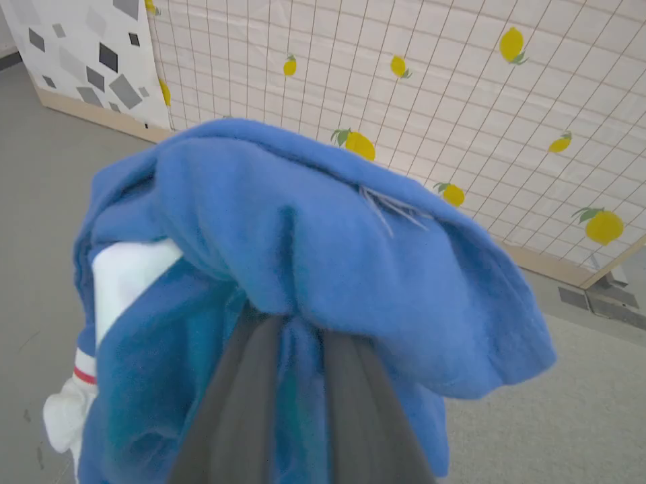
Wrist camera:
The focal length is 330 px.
Along the viewing direction, how far away is the surface at (575, 136) (mm)? Just the number.
670
The surface at (466, 83) and the surface at (115, 134): distance (mm)? Just the number.
1050
What is the depth value of the surface at (466, 83) (mm)? Just the number.
653
Tell me how far into the scene the surface at (115, 134) sits, measured from the camera. In mm, please. Just the number.
1019
which one closer to camera, the surface at (75, 314) or the surface at (27, 23)?
surface at (75, 314)
Distance of the surface at (27, 210) from the lens (mm)? Just the number.
784
How far into the scene is the surface at (458, 177), counting from the camera (mm)? Just the number.
803
what's the real distance the surface at (75, 314) to the surface at (27, 210)
In mm, please. Just the number.
387
